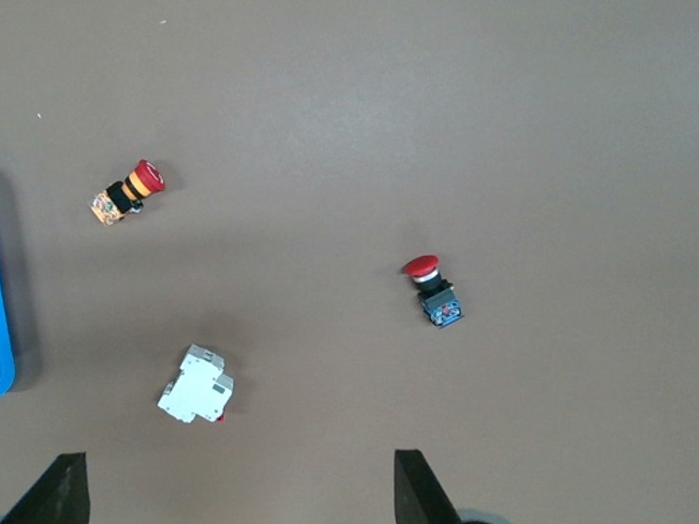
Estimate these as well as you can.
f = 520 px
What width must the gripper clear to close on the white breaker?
2.4in
